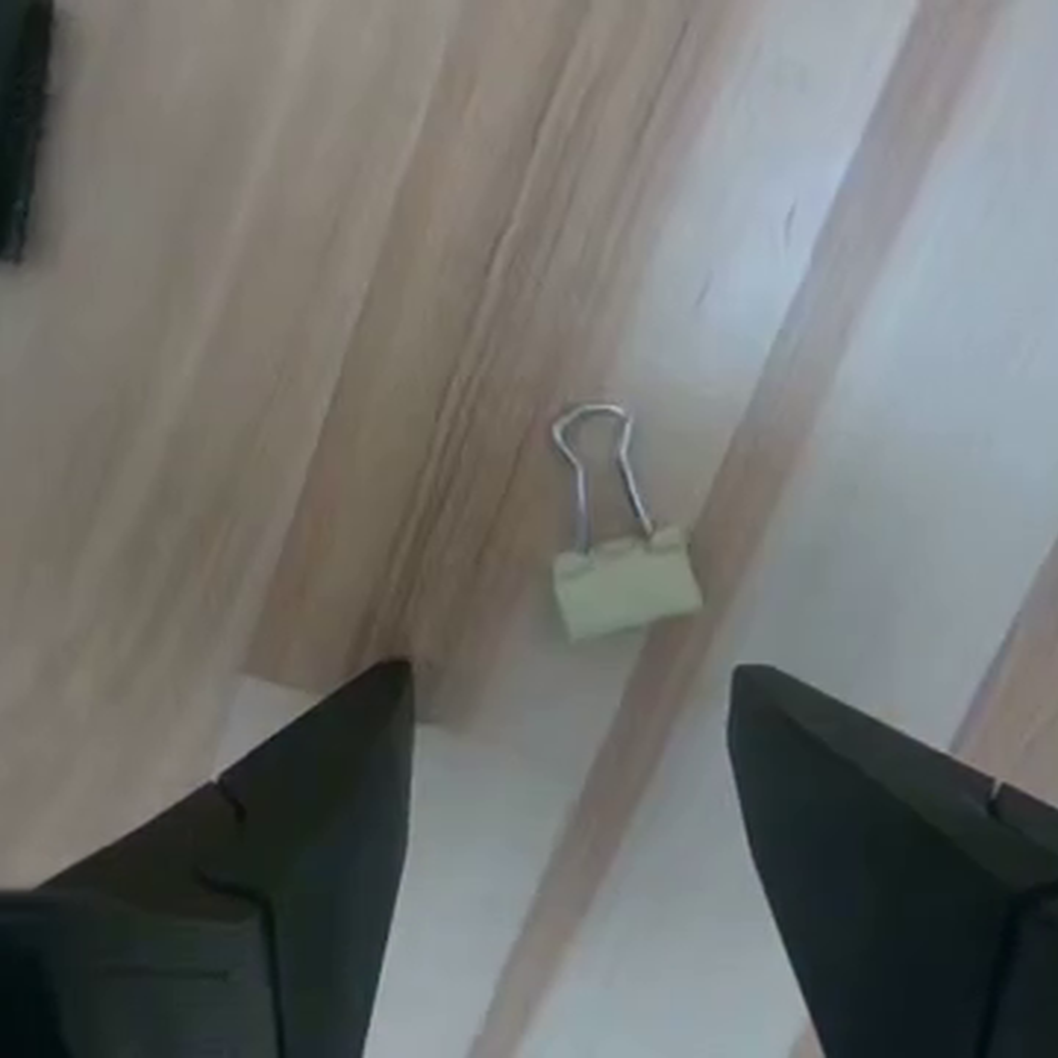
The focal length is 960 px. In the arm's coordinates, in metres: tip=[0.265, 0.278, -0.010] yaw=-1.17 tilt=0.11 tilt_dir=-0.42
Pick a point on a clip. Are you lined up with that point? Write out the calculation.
Clip: at (621, 574)
Going straight down, the gripper lands at: (577, 695)
Error right in the image ≈ 0.005 m
Error up in the image ≈ 0.014 m
Image right, in the arm's axes = (cos(yaw), sin(yaw)) = (cos(-1.17), sin(-1.17)) = (0.390, -0.921)
Image up, in the arm's axes = (-sin(yaw), cos(yaw)) = (0.921, 0.390)
Move = error right · image right + error up · image up = 0.005 · (0.390, -0.921) + 0.014 · (0.921, 0.390) = (0.015, 0.001) m
Goal = tip + move = (0.265, 0.278) + (0.015, 0.001) = (0.280, 0.279) m
Length of the move = √(0.015² + 0.001²) = 0.015 m
Lined up (within 0.02 m)? 0.015 < 0.02, so yes
